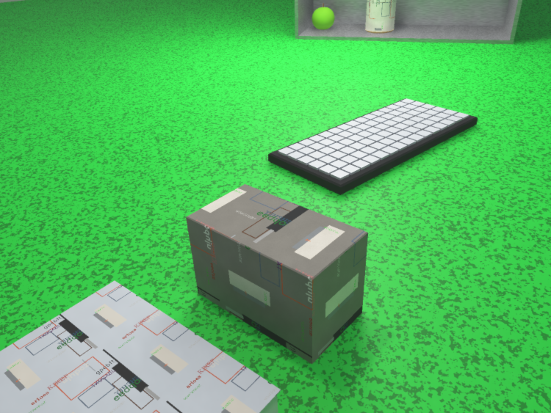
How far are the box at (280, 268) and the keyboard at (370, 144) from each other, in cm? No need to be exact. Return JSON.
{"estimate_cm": 36}

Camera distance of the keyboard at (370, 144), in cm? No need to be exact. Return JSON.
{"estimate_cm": 65}

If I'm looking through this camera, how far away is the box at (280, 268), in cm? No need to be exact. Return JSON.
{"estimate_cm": 33}

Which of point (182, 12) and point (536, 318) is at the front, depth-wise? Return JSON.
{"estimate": "point (536, 318)"}

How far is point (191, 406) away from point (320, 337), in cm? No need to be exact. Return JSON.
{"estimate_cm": 11}

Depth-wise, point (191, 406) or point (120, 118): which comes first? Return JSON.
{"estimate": "point (191, 406)"}

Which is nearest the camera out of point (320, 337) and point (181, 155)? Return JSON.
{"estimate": "point (320, 337)"}

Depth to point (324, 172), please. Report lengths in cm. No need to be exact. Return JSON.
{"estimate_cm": 58}

